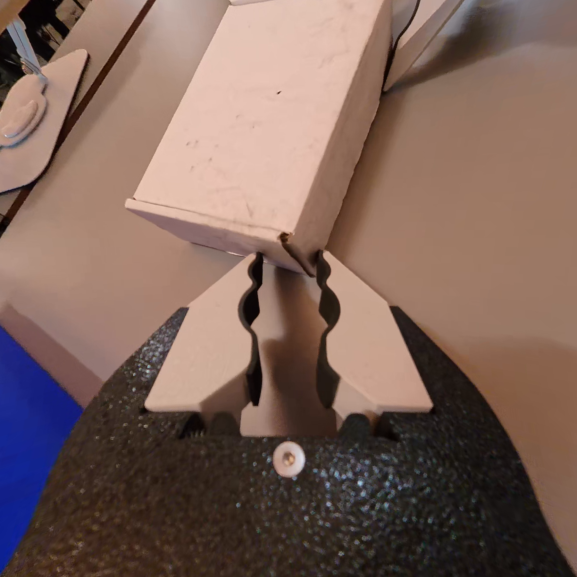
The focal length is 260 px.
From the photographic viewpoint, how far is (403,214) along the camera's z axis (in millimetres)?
149

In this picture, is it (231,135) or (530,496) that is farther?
(231,135)

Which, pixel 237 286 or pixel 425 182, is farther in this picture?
pixel 425 182

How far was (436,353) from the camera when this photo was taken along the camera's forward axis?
7.7 cm

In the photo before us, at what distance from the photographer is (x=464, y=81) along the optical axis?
159 millimetres

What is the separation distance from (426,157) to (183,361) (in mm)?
172

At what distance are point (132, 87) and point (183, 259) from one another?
24.9cm

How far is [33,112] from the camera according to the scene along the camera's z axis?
0.33m

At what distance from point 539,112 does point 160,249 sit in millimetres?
258

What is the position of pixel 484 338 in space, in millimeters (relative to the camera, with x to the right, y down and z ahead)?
(92, 23, 121)

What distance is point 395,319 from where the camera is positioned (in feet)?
0.29

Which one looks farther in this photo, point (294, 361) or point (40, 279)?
point (40, 279)

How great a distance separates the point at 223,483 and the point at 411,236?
142mm

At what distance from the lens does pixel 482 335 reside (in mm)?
121

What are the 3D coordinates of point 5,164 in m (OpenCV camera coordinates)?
(-0.362, -0.160, 0.330)

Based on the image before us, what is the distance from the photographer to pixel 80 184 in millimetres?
267

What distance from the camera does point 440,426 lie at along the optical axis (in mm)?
60
